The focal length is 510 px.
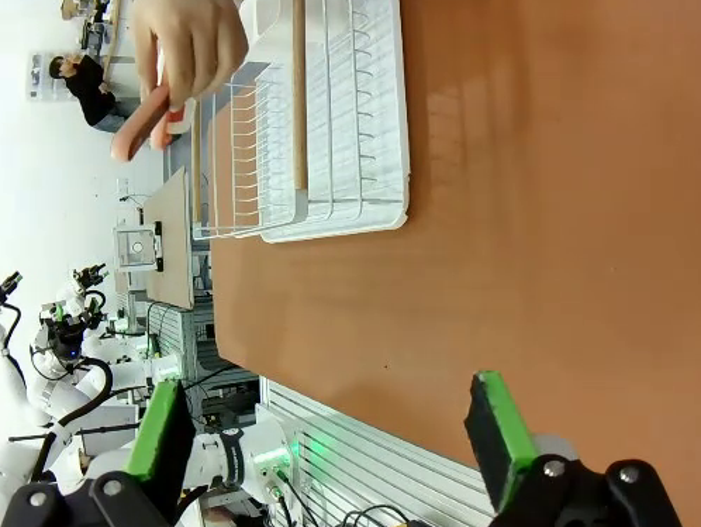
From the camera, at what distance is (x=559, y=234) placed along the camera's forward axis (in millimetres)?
407

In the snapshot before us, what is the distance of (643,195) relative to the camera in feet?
1.101

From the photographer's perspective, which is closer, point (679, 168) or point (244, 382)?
point (679, 168)

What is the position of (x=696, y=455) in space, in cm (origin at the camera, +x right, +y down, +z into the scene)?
(25.3, 13.9, 29.3)

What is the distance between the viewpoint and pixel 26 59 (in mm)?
4337

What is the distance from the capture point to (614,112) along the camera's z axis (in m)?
0.350

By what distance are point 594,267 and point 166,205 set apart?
2.226 metres

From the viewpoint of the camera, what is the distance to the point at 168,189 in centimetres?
226.7

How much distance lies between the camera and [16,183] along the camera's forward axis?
14.348 ft

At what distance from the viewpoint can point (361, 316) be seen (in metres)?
0.672

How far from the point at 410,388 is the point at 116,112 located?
16.318 ft

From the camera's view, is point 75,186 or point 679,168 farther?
point 75,186

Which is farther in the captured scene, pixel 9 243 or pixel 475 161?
pixel 9 243

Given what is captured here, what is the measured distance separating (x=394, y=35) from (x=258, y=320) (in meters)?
0.620

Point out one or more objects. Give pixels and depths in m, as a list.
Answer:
- table [560,202]: 0.404 m

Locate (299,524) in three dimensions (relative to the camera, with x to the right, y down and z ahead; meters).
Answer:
(-0.113, 0.588, 1.045)

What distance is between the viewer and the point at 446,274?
1.739 feet

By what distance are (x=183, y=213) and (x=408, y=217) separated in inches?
64.92
